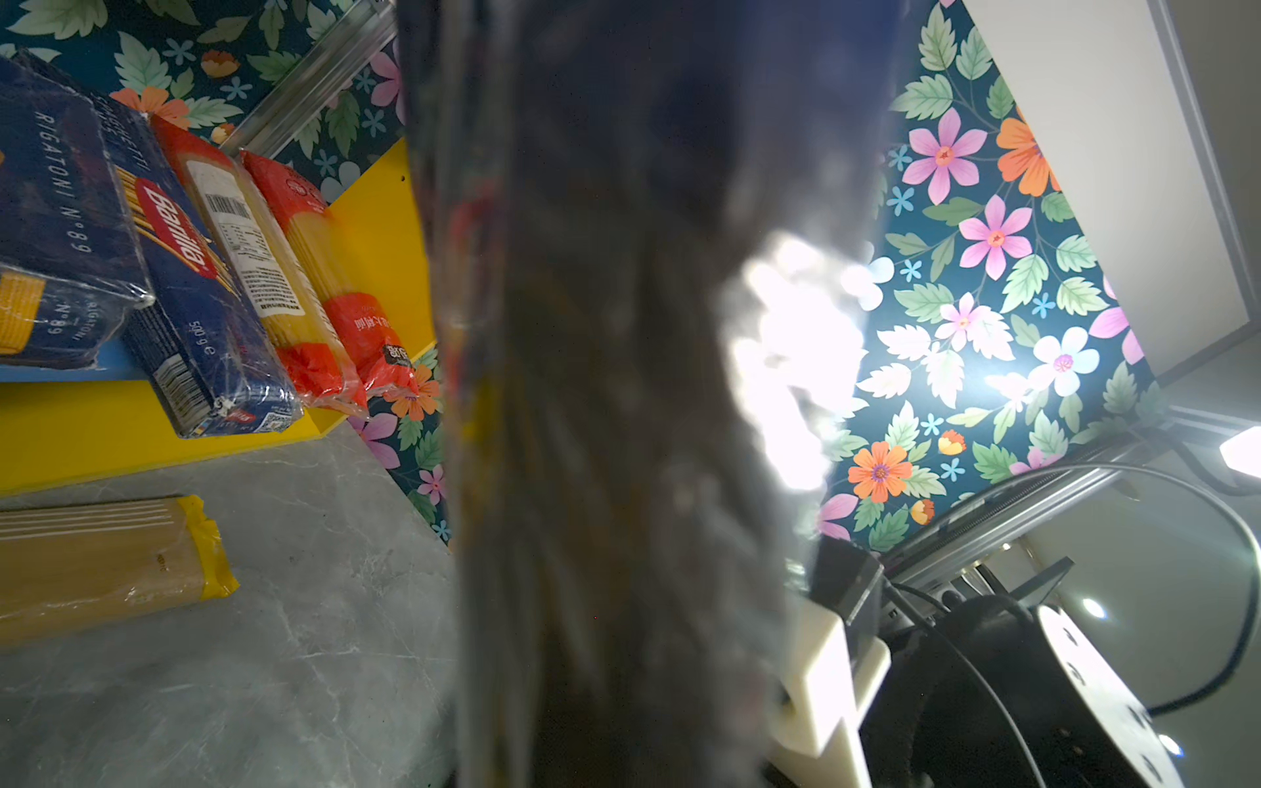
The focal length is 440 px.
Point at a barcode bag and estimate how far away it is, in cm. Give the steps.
Location: (247, 234)
Edges: (190, 133), (344, 411)
Span in the image = sqrt((344 - 190)^2 + (411 - 133)^2) = 318 px
True span ≈ 27.5 cm
Distance from the camera = focal length * true span / span in the image = 440 * 27.5 / 318 = 38.1 cm
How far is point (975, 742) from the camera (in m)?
0.15
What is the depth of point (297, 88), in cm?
57.3
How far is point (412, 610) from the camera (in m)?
0.54
